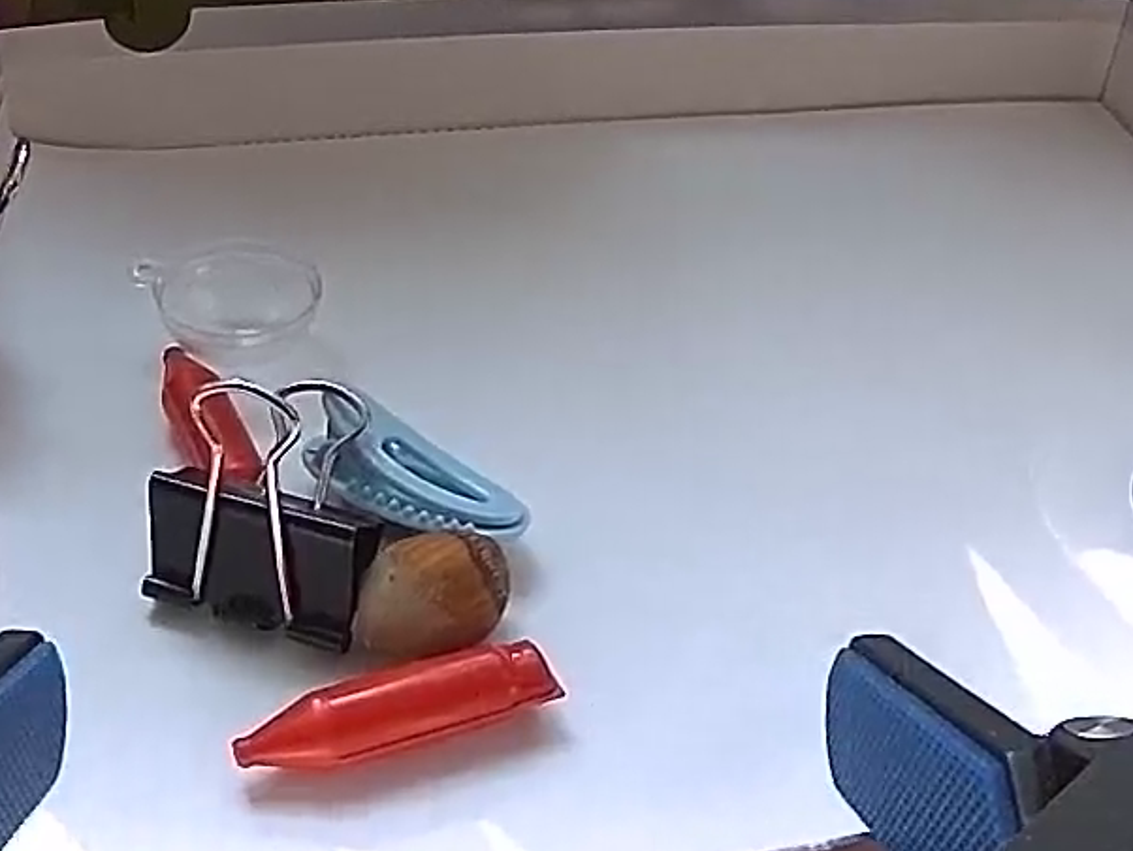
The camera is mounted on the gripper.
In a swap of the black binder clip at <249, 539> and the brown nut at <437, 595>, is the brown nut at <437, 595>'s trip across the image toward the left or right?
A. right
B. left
B

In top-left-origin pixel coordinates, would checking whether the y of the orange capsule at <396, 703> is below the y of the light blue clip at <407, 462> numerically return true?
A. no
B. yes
A

